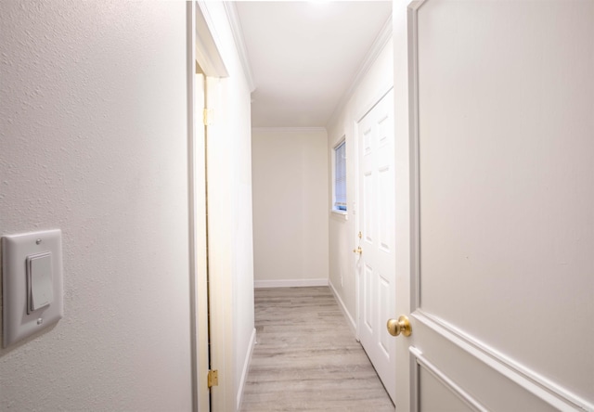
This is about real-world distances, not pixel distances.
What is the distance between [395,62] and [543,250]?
29.7 inches

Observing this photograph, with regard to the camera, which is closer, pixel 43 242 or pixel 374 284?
pixel 43 242

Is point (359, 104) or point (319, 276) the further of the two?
point (319, 276)

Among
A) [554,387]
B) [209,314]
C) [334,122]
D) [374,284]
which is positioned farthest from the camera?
[334,122]

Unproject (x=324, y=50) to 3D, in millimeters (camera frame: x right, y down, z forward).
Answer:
(205, -1162, 2162)

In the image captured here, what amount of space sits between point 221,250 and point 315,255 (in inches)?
118

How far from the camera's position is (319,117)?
3.90 metres

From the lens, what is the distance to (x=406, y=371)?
948 mm

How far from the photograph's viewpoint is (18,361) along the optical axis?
1.14 feet

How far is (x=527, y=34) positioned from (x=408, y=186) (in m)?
0.46

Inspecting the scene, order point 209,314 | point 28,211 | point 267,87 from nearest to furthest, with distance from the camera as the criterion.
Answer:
point 28,211 → point 209,314 → point 267,87

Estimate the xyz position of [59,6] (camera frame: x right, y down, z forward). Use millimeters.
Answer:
(-340, -286, 415)

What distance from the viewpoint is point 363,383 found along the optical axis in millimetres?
2105

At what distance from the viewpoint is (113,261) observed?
541 mm

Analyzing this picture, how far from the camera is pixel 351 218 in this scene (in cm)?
302

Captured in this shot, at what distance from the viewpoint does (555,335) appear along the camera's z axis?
505mm

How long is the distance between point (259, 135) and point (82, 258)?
4.15 metres

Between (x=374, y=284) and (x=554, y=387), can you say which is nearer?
(x=554, y=387)

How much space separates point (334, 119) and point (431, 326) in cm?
334

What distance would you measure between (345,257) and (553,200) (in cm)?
290

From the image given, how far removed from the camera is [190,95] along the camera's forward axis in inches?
37.3

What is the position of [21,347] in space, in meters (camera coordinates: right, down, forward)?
(-0.34, 0.17, 0.35)

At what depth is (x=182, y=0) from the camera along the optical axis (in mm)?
895
